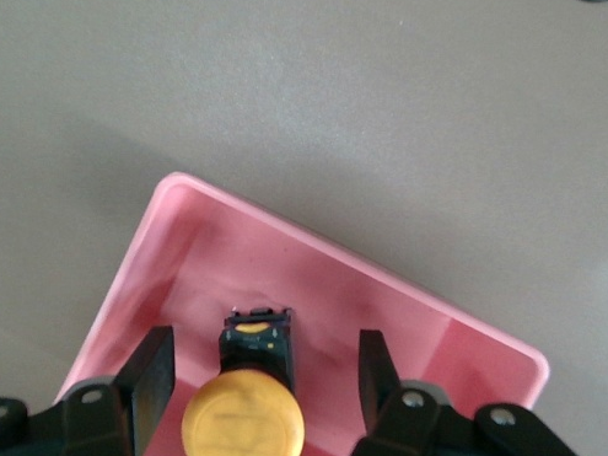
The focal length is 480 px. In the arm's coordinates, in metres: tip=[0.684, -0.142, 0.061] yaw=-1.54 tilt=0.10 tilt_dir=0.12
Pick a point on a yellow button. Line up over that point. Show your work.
Yellow button: pixel (242, 424)
Going straight down, the gripper lands at: (272, 330)
Error right in the picture: about -0.006 m
Error up in the picture: about -0.015 m
Picture right, in the arm's axes = (cos(yaw), sin(yaw)) = (cos(-1.54), sin(-1.54)) = (0.031, -1.000)
Picture up, in the arm's axes = (-sin(yaw), cos(yaw)) = (1.000, 0.031)
Move = error right * picture right + error up * picture up = -0.006 * (0.031, -1.000) + (-0.015) * (1.000, 0.031) = (-0.015, 0.006) m
New position = tip + move = (0.684, -0.142) + (-0.015, 0.006) = (0.669, -0.136) m
Distance to move = sqrt((-0.015)^2 + 0.006^2) = 0.016 m
Already lined up (within 0.02 m)? 0.016 < 0.02, so yes
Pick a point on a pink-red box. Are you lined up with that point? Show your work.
Pink-red box: pixel (334, 253)
Going straight down, the gripper lands at: (272, 330)
Error right in the picture: about 0.025 m
Error up in the picture: about 0.031 m
Picture right, in the arm's axes = (cos(yaw), sin(yaw)) = (cos(-1.54), sin(-1.54)) = (0.031, -1.000)
Picture up, in the arm's axes = (-sin(yaw), cos(yaw)) = (1.000, 0.031)
Move = error right * picture right + error up * picture up = 0.025 * (0.031, -1.000) + 0.031 * (1.000, 0.031) = (0.032, -0.024) m
New position = tip + move = (0.684, -0.142) + (0.032, -0.024) = (0.716, -0.166) m
Distance to move = sqrt(0.032^2 + (-0.024)^2) = 0.040 m
Lined up (within 0.02 m)? 0.040 >= 0.02, so no
